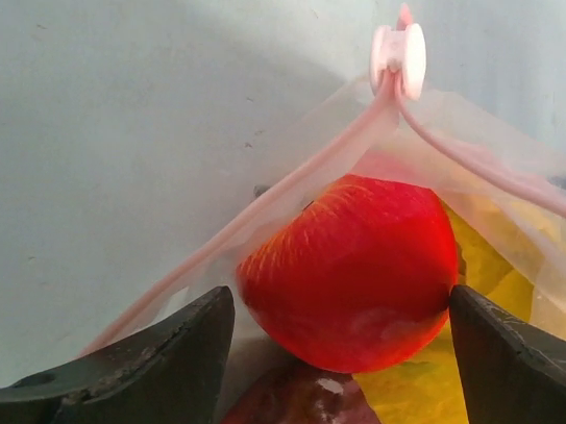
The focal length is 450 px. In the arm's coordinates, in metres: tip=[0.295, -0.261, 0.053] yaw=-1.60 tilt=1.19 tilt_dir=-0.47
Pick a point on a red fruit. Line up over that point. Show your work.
Red fruit: at (346, 282)
Where the gripper would land: (340, 295)
Error right in the image ~ -0.012 m
Error up in the image ~ 0.005 m
Image right, in the arm's axes = (cos(yaw), sin(yaw)) = (cos(-1.60), sin(-1.60)) = (-0.029, -1.000)
Image up, in the arm's axes = (-sin(yaw), cos(yaw)) = (1.000, -0.029)
Move = error right * image right + error up * image up = -0.012 * (-0.029, -1.000) + 0.005 * (1.000, -0.029) = (0.005, 0.012) m
Target = tip + move = (0.295, -0.261) + (0.005, 0.012) = (0.300, -0.249) m
Distance to move = sqrt(0.005**2 + 0.012**2) = 0.013 m
Lined up before moving (within 0.02 m)? 0.013 < 0.02, so yes
